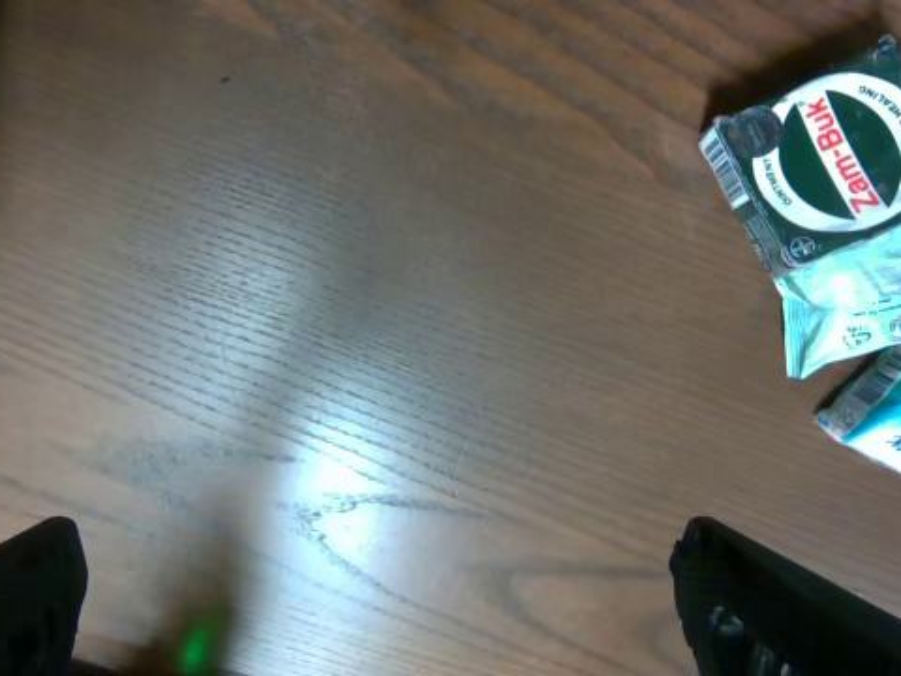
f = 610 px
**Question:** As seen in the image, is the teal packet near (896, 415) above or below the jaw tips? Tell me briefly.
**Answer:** In the image, the teal packet near (896, 415) is above the jaw tips.

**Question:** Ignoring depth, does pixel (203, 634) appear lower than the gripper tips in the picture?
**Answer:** Yes.

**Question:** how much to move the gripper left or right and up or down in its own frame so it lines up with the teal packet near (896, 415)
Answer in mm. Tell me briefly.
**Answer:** It's 225 millimeters to the right and 71 millimeters down.

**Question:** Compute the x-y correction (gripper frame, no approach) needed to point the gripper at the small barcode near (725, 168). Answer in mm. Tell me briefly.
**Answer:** Shift 135 millimeters to the right and 30 millimeters up.

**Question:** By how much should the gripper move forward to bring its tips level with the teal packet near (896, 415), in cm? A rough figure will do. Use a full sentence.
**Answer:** The axial distance from the jaws to the teal packet near (896, 415) is 15 centimeters.

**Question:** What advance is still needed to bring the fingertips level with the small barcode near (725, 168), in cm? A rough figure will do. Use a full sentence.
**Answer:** In the pointing direction, the distance still to close between the jaws and the small barcode near (725, 168) is 16 centimeters.

